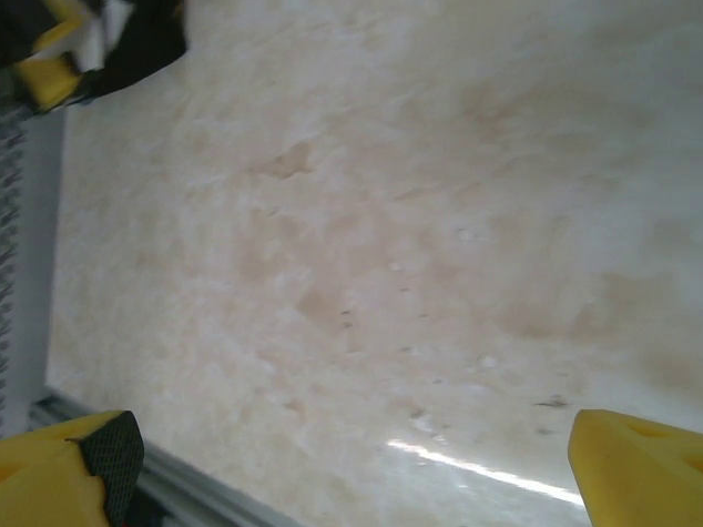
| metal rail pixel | (187, 489) |
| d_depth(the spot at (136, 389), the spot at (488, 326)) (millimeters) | 240 |
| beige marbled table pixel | (419, 219) |
